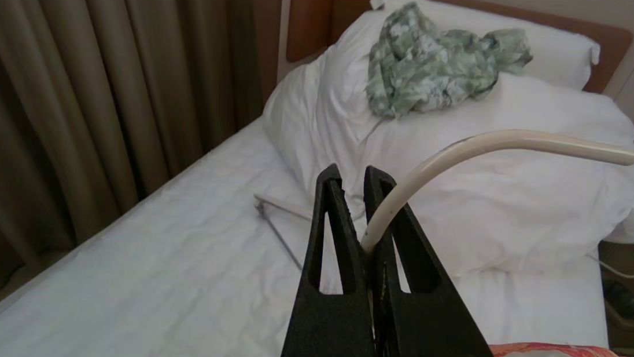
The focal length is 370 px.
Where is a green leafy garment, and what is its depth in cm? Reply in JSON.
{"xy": [434, 67], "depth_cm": 89.3}
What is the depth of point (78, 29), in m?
1.31
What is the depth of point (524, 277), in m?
0.96
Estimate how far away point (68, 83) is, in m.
1.36
